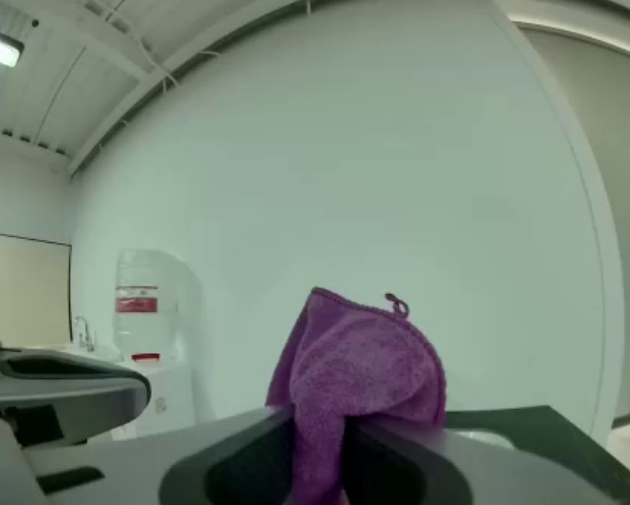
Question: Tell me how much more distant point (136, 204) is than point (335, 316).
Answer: About 45.1 inches

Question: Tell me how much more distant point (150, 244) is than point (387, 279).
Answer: About 18.5 inches

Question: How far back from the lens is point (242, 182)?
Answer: About 36.4 inches

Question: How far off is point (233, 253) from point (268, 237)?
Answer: About 6.6 inches

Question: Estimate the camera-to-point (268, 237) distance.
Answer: About 32.4 inches

